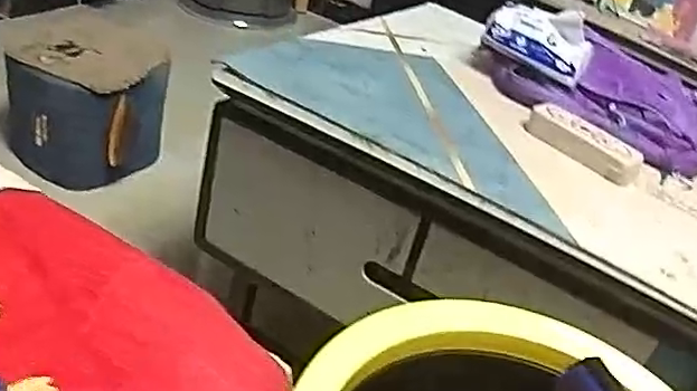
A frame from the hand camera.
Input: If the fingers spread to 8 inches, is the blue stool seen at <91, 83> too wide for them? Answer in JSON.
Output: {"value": true}
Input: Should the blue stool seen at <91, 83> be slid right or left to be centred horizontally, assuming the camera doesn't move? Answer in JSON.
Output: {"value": "right"}
